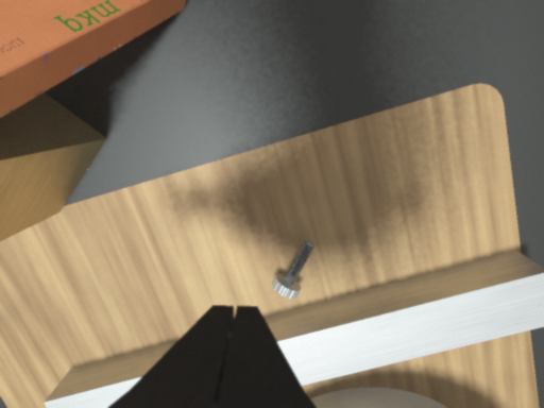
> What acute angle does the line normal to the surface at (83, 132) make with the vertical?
90°
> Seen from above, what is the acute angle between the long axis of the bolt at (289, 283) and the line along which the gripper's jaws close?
66°
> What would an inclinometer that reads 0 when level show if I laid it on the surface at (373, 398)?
78°
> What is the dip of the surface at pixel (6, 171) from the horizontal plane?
90°
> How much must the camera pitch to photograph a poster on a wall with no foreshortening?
74°
